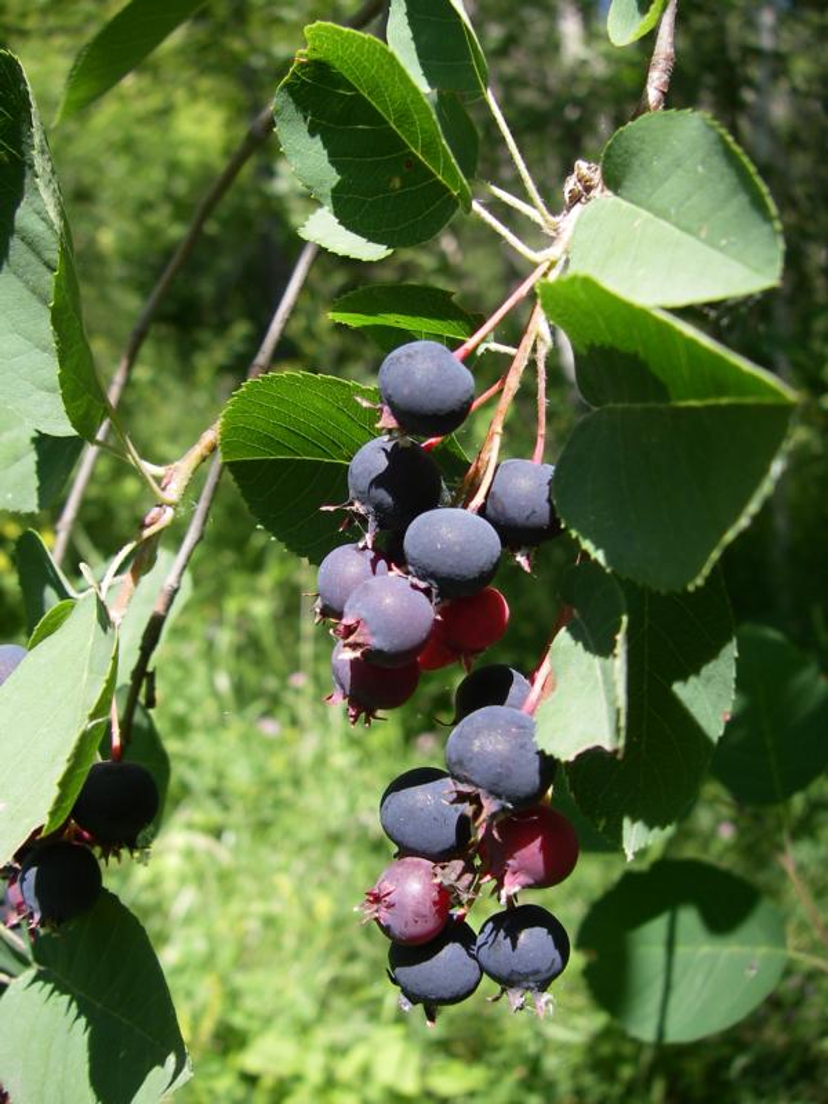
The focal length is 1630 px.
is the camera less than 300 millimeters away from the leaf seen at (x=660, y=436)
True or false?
True.
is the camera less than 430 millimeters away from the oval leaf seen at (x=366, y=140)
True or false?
True.
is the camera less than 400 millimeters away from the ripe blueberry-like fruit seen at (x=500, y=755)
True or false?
True.
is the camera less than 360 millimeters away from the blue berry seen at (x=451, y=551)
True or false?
True.
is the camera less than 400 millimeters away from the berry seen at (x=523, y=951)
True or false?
True.
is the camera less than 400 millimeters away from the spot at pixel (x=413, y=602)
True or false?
True.
